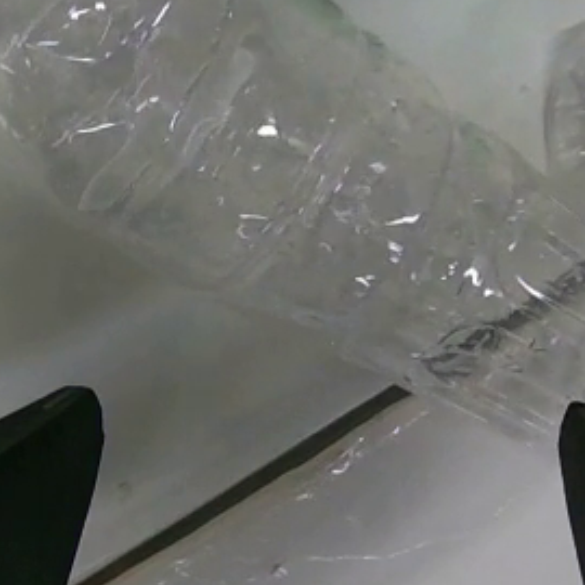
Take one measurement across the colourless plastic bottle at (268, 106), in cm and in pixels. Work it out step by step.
Actual size ≈ 7.6 cm
Edges: (158, 264), (336, 11)
Size in pixels = √((336 − 158)² + (264 − 11)²) = 309 px
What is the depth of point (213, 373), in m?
0.22
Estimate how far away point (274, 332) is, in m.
0.22
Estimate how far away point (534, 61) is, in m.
0.25
